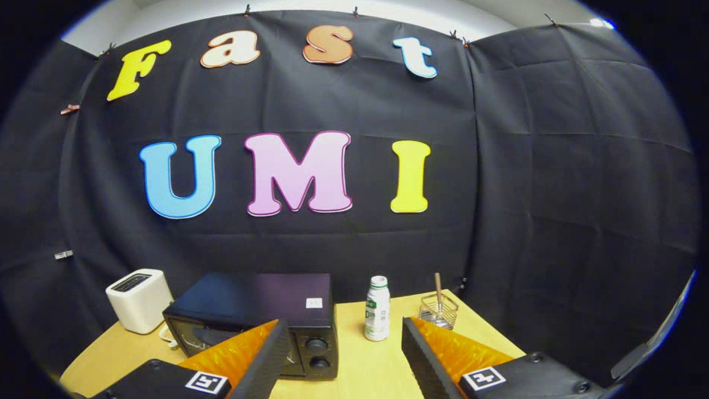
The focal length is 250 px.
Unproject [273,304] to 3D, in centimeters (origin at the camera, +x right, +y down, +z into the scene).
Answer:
(-14.8, 21.6, 39.3)

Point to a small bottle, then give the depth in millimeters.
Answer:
(377, 308), 486 millimeters

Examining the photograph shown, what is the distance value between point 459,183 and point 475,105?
51.5 cm

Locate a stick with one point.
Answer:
(438, 286)

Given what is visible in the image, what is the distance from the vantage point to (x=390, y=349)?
45.3 centimetres

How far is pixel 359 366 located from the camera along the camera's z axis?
1.305ft

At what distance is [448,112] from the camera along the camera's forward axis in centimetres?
107.6

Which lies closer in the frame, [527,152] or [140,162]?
[140,162]

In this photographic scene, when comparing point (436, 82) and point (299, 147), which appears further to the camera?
point (436, 82)

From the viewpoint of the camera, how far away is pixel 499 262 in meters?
1.00

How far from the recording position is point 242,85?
0.79 m

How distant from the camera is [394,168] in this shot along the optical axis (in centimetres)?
98.5

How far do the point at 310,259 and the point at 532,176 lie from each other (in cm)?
104.7

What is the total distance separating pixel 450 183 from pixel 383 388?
0.97m

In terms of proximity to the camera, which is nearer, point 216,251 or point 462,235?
point 216,251

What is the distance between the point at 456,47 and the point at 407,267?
4.713 ft

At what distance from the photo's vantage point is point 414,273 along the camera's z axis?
1030 millimetres

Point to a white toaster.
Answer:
(139, 299)

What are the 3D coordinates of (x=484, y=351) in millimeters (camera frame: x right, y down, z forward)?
(61, 77, 80)

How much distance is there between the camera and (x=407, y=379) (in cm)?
34.6

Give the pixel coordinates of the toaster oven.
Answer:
(254,316)
